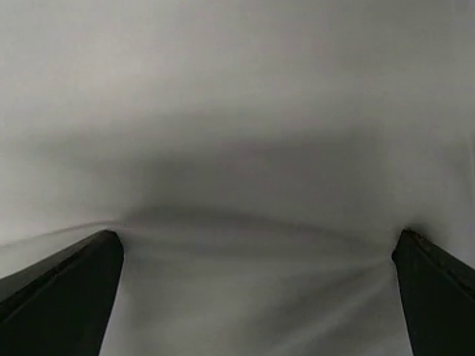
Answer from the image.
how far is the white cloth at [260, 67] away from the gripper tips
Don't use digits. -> Five centimetres
